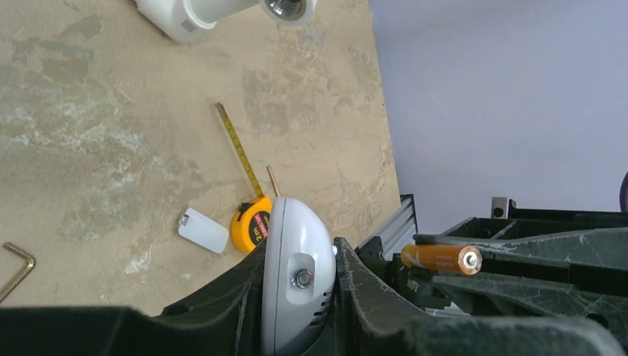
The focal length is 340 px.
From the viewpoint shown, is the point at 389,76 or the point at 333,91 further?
the point at 389,76

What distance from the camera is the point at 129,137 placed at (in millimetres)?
288

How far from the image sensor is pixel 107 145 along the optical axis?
0.28 m

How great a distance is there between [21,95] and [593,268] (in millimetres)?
345

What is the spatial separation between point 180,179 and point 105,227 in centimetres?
7.6

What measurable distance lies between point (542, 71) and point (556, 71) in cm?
2.0

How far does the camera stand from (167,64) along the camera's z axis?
1.053 ft

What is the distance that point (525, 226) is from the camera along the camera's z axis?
18.7 centimetres

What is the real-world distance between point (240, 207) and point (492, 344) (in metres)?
0.36

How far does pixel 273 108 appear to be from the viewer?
0.43 meters

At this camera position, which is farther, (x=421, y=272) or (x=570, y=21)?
(x=570, y=21)

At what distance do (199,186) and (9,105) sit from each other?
151mm

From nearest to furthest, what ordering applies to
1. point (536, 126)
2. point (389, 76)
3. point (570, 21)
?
point (570, 21)
point (536, 126)
point (389, 76)

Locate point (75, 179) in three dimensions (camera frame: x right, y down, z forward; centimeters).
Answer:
(-17.6, 0.2, 25.5)

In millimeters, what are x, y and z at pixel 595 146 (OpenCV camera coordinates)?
(491, -55, 571)

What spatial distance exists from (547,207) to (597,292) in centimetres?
58.4

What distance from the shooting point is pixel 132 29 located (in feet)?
0.97

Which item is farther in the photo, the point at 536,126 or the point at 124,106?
the point at 536,126

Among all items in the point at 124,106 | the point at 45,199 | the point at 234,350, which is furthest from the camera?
the point at 124,106

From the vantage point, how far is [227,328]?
0.07 m

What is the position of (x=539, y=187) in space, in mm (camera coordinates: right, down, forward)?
(434, 19, 635)

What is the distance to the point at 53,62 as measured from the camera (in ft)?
0.82

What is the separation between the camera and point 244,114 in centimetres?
39.5
